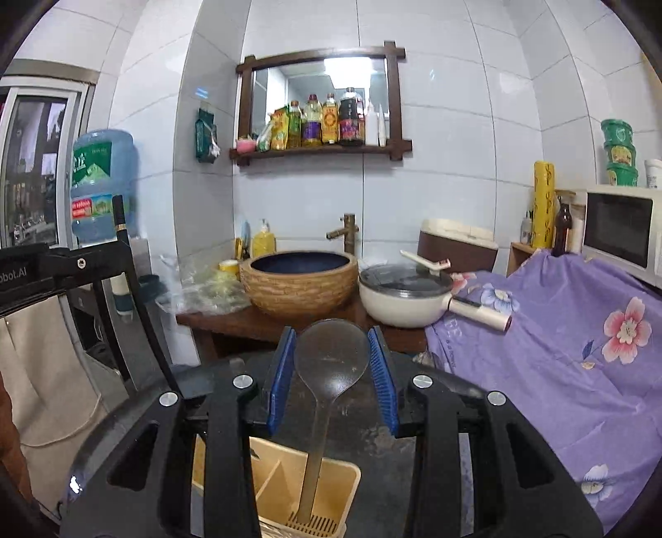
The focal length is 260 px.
Can you tell how far the spot at pixel (224, 100) is from the camera? (Unit: inches) Roughly is fine.
Answer: 35 inches
i need the depth for the spot at pixel (479, 89)
(Unit: inches) Roughly is fine.
Answer: 31 inches
Depth to the spot at pixel (488, 96), please. (Unit: inches) Roughly is fine.
Answer: 31 inches
Camera-to-spot at pixel (504, 205) range? (Unit: inches) Roughly is fine.
Answer: 36 inches
Depth estimate for the spot at pixel (516, 368), please. (Unit: inches) Roughly is fine.
Answer: 18 inches
The spot at pixel (379, 148) and the spot at pixel (267, 460): which of them is farther from the lens?
Answer: the spot at pixel (379, 148)
Give an estimate of the distance between the spot at pixel (379, 148) and the spot at pixel (516, 368). (Unit: inches) Roughly is fine.
Answer: 34 inches
